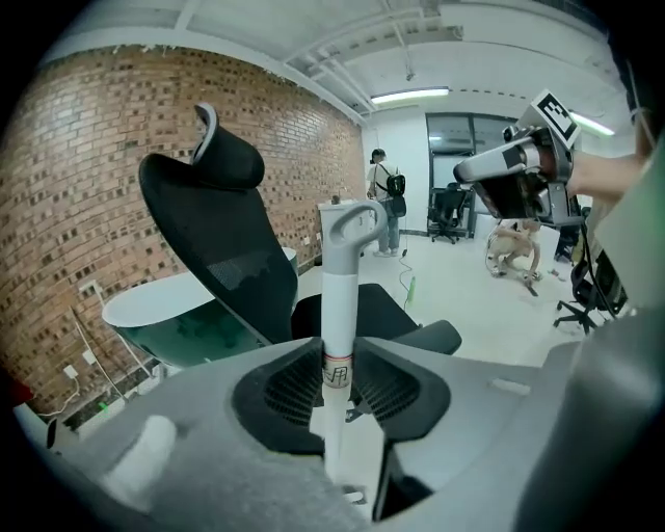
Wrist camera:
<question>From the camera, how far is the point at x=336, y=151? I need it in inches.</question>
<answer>Approximately 85.9 inches.</answer>
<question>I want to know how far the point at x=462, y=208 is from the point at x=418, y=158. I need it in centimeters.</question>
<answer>132.7 centimeters or so.</answer>
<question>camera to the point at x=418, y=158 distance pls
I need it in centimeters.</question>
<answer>Somewhere near 258.1 centimeters.</answer>
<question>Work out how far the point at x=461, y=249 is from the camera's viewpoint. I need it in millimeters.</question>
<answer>It's about 2214 millimeters away.</answer>
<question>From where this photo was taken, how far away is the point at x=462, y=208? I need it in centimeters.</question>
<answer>Estimated at 249.8 centimeters.</answer>
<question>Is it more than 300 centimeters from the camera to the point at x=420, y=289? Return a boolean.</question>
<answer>False</answer>
